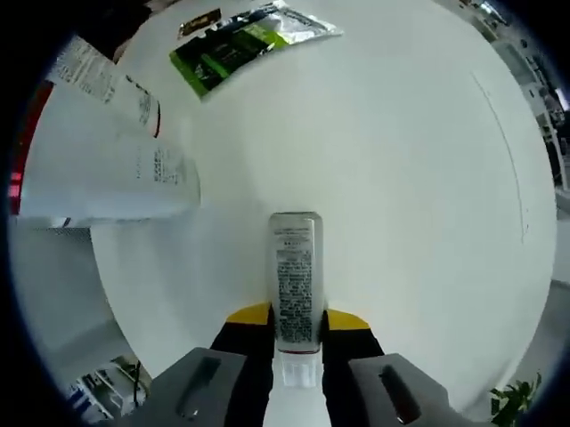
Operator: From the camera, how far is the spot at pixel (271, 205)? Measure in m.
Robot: It's roughly 0.119 m from the lens.
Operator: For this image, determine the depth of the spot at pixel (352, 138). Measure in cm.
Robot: That's 11.9 cm.
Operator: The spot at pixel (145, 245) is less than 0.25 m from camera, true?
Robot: Yes
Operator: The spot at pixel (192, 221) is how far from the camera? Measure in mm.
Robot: Roughly 119 mm from the viewpoint.
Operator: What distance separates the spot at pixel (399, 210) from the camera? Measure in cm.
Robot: 12.1 cm.
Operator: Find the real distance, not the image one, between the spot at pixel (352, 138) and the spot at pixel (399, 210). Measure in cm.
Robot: Just about 6.1 cm.
